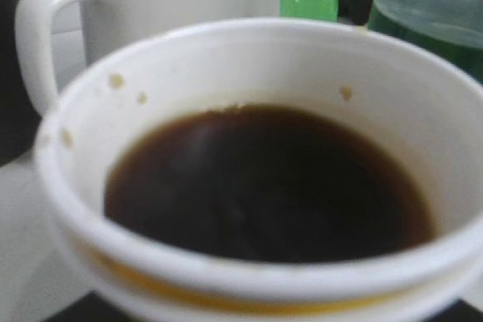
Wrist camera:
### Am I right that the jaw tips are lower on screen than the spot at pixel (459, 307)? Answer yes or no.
No

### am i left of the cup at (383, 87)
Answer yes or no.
Yes

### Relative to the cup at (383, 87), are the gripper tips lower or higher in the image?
Lower

